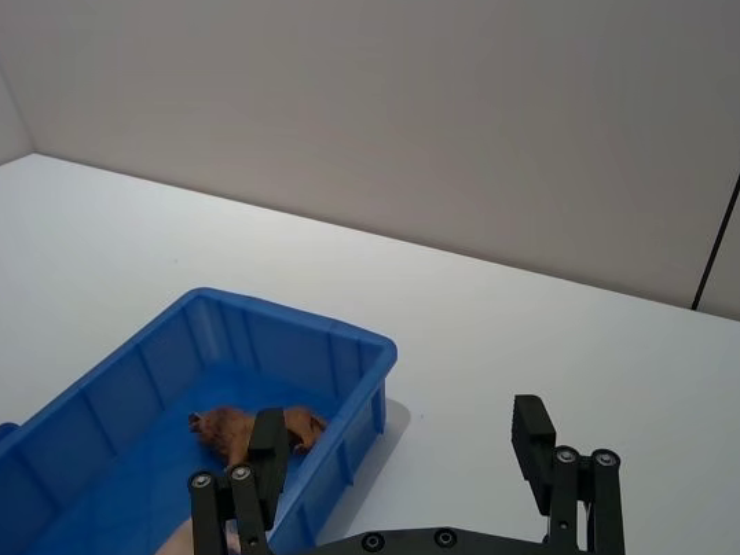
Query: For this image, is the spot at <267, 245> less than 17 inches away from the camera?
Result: no
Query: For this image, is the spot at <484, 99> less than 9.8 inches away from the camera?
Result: no
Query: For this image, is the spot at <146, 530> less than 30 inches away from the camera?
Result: yes
